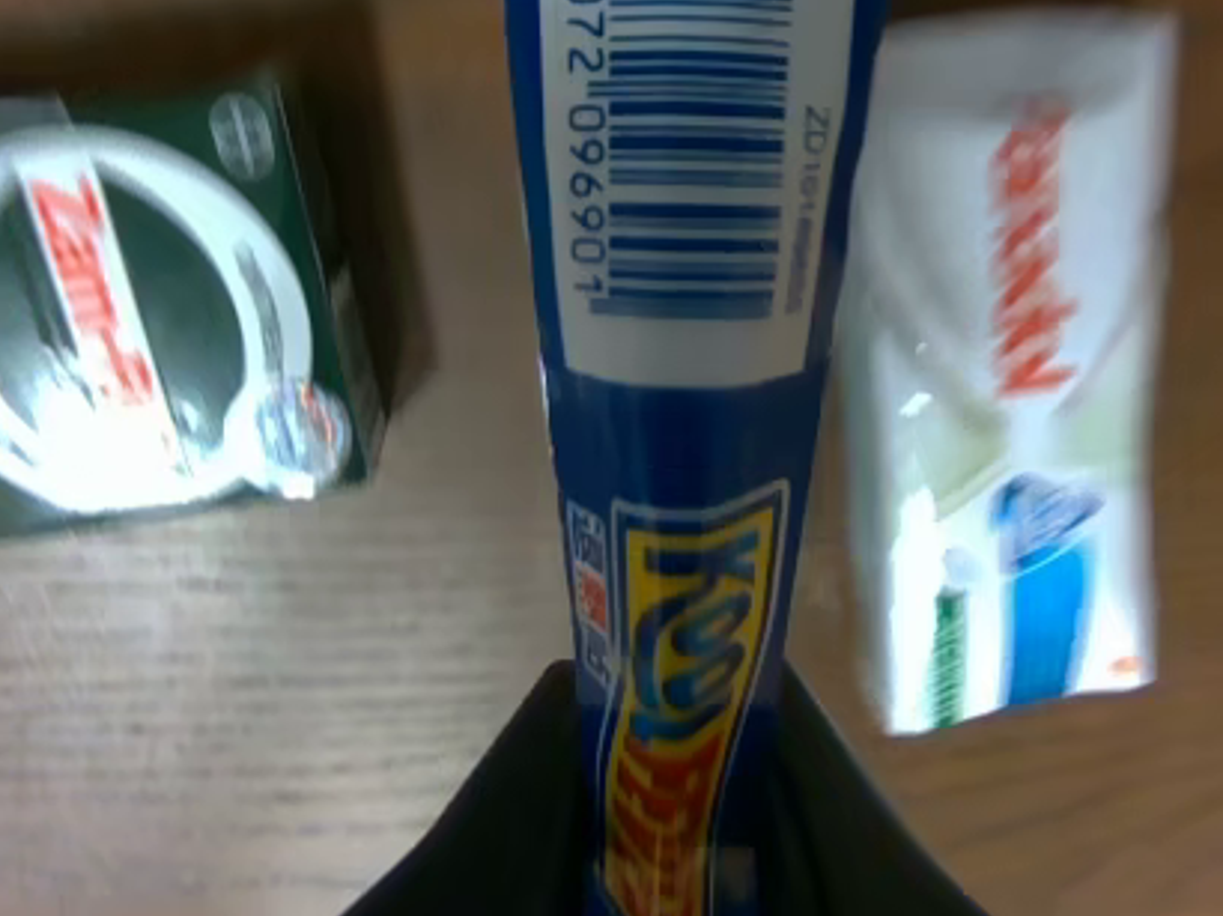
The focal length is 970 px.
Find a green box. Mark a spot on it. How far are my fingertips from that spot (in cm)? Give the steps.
Where the fingertips would meet: at (666, 732), depth ≈ 9.5 cm
Green box: at (90, 261), depth ≈ 13.5 cm
Ahead = object depth - fingertip depth = 13.5 - 9.5 = 4.0 cm
Right of the fingertips ≈ -8.1 cm
Down from the fingertips ≈ -5.1 cm
Straight-line distance = √(ahead² + right² + down²) = √(4.0² + (-8.1)² + (-5.1)²) = 10.4 cm
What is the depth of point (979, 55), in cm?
14.6
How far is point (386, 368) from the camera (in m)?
0.172
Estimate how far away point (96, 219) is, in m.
0.133
